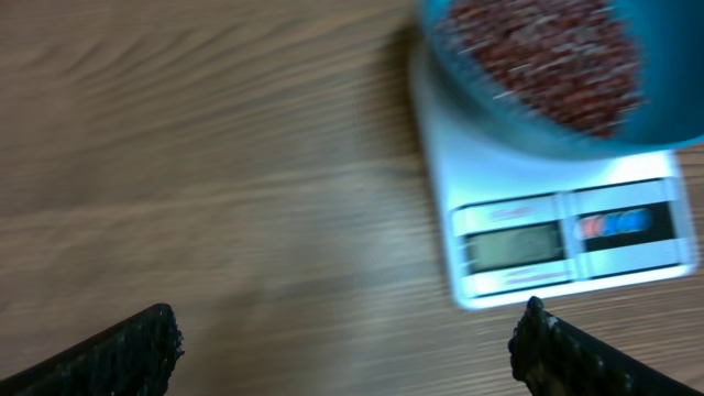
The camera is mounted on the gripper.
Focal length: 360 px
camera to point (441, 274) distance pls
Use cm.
Roughly 23.0 centimeters.
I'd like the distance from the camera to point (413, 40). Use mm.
Roughly 268 millimeters.
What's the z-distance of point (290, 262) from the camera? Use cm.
Roughly 22.8 centimeters.
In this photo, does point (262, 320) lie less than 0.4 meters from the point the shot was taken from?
Yes.
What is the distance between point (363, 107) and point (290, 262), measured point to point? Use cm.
Roughly 11.8 centimeters.
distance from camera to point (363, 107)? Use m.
Roughly 0.254 meters.
